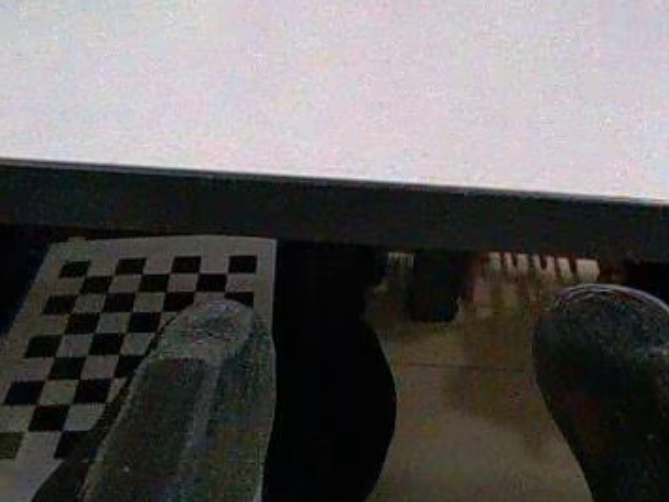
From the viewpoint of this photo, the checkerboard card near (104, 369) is 28 inches away.
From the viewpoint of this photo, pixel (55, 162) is 6 inches away.
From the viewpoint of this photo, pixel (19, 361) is 29 inches away.
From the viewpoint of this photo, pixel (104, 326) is 30 inches away.
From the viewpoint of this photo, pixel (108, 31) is 8 inches away.
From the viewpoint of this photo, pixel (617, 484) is 3 inches away.
